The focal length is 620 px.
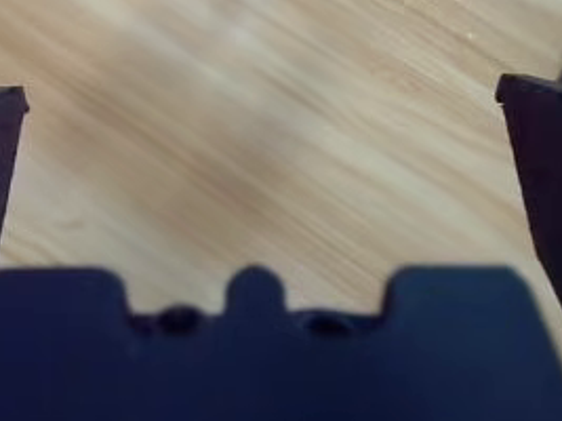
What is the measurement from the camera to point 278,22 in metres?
0.339

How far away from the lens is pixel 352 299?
0.328m

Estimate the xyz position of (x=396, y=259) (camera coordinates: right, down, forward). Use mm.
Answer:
(60, 25, 334)

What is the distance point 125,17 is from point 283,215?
13.7 cm

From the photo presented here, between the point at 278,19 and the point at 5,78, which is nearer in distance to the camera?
the point at 5,78

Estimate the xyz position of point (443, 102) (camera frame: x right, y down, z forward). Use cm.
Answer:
(9.0, -6.0, 34.7)

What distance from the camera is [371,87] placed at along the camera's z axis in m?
0.342

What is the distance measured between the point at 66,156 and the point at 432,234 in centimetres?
19.5

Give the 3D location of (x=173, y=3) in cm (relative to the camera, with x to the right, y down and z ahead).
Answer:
(-5.9, -11.4, 33.2)

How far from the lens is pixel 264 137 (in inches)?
13.01

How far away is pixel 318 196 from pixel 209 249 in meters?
0.063

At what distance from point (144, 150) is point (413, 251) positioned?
150 mm

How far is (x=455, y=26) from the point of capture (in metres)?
0.353

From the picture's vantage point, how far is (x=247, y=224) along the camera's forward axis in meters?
0.324

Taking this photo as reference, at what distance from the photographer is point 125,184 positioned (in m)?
0.318

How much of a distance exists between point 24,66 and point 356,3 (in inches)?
7.33

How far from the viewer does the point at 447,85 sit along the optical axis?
34.8cm

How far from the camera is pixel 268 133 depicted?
33.1cm

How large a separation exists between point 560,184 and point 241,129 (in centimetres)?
24.1
